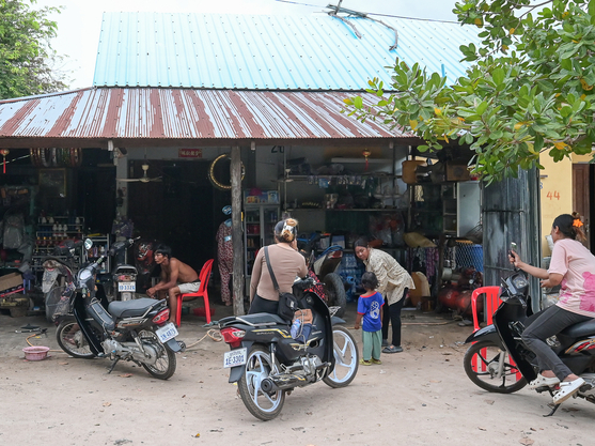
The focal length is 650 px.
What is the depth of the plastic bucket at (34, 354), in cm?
703.1
